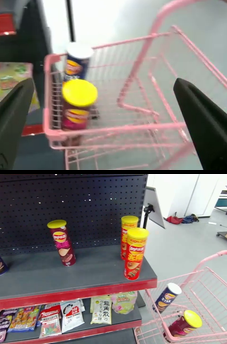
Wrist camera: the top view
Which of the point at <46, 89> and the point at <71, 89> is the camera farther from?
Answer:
The point at <46, 89>.
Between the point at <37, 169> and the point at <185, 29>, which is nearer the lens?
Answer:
The point at <37, 169>.
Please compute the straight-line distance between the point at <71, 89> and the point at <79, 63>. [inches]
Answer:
About 5.6 inches.
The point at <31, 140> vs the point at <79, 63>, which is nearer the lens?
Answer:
The point at <79, 63>.
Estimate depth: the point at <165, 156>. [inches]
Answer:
About 44.5 inches.
